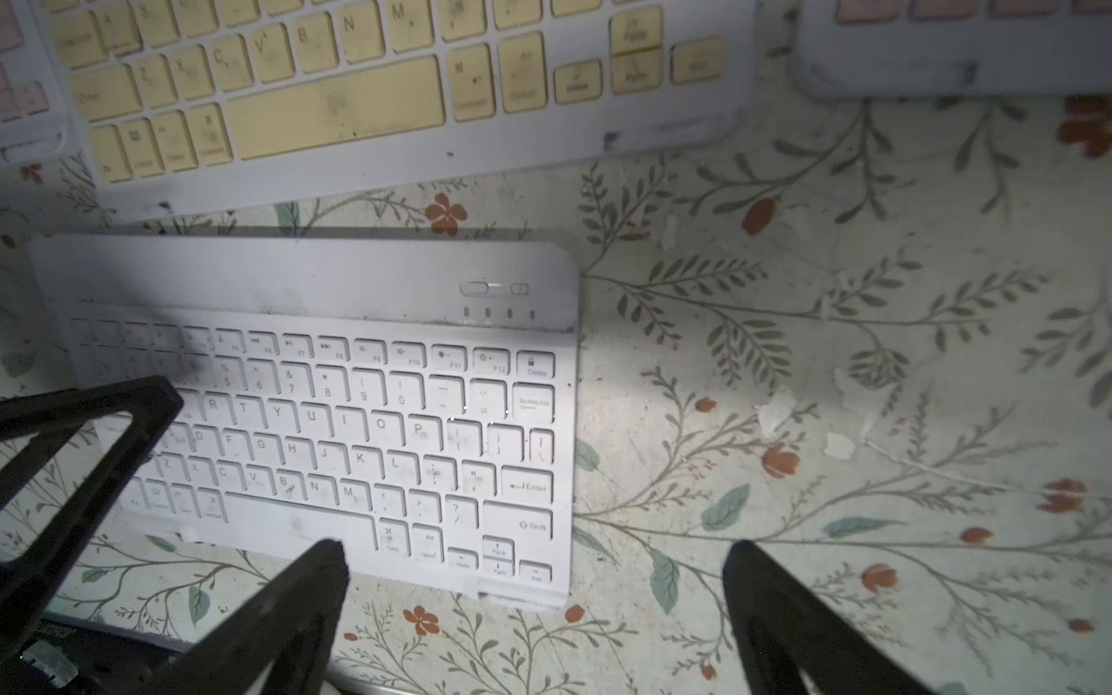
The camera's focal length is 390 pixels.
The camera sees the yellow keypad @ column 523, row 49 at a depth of 0.116 m.
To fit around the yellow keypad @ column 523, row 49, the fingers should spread 0.014 m.
